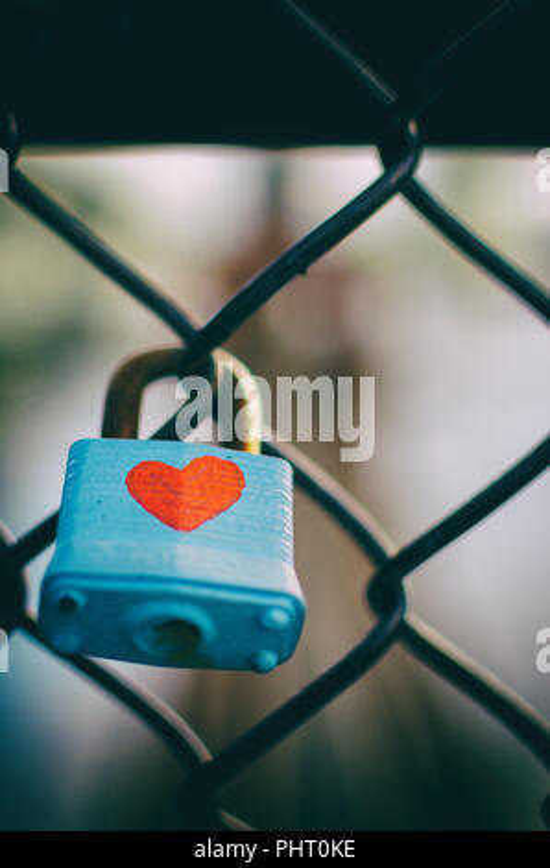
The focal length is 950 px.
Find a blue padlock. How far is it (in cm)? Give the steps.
Position in the image: (174, 556)
Edges: (58, 534), (298, 582)
Span in pixels = √((298 − 58)² + (582 − 534)²) = 245 px
True span ≈ 3.8 cm
Distance = focal length × true span ÷ span in pixels = 950 × 3.8 ÷ 245 = 14.7 cm
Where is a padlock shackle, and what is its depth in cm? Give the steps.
Position in the image: (159, 370)
Edges: (107, 388), (259, 397)
Span in pixels = √((259 − 107)² + (397 − 388)²) = 152 px
True span ≈ 2.9 cm
Distance = focal length × true span ÷ span in pixels = 950 × 2.9 ÷ 152 = 18.1 cm
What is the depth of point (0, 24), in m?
0.165
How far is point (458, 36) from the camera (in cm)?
16.3
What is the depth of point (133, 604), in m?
0.142
